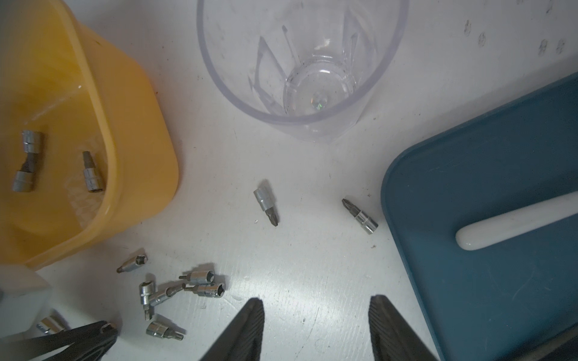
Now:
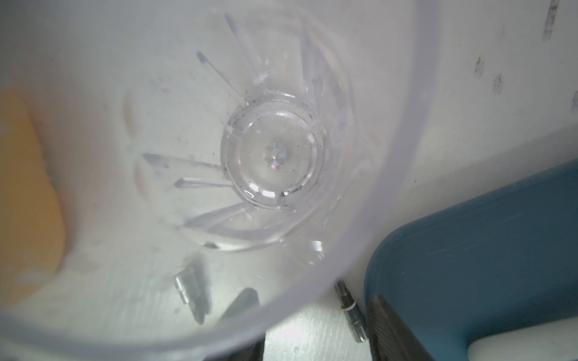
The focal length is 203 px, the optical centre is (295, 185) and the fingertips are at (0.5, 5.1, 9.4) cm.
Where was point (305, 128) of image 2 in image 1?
[339, 80]
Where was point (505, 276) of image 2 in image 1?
[484, 183]
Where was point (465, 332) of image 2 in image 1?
[453, 225]
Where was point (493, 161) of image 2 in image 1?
[477, 98]
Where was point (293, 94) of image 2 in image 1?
[331, 56]
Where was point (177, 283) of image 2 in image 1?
[257, 194]
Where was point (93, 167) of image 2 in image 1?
[192, 120]
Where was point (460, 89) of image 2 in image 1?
[453, 45]
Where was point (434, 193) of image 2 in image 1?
[432, 124]
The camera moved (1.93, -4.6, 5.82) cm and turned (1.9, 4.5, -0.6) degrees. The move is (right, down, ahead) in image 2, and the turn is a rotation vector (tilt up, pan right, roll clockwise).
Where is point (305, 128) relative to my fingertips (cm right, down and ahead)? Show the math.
Match in image 1: (339, 80)
Lens distortion: small, but non-square pixels can throw off triangulation
Depth ≈ 11.9 cm
Right of the camera ≈ 0.5 cm
Down from the camera ≈ -3.1 cm
From the fingertips = (right, down, depth) − fingertips = (0.5, -3.1, 11.9) − (0.5, 5.1, 9.4) = (0.0, -8.2, 2.5) cm
Would closing now pinch that exact spot? no
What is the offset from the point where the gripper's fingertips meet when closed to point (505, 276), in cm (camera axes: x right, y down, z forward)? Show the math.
Match in image 1: (484, 183)
Lens distortion: small
Corrected for the turn = (484, 183) rotated by (-1.9, -4.5, 0.6) degrees = (456, 191)
Disparity in y = 191 − 276 = -85 px
Pixels from centre = 191 − 185 = 6 px
Depth = (focal length × move down − pixels from centre × move ahead) / disparity = (203 × (-4.6) − 6 × 5.82) / (-85) = (-933.8 − 34.92) / (-85) = -968.72 / (-85) = 11.4 cm
Right of the camera ≈ 11.9 cm
Down from the camera ≈ 4.8 cm
From the fingertips = (right, down, depth) − fingertips = (11.9, 4.8, 11.4) − (0.5, 5.1, 9.4) = (11.4, -0.3, 2.0) cm
Would closing now pinch that exact spot? no
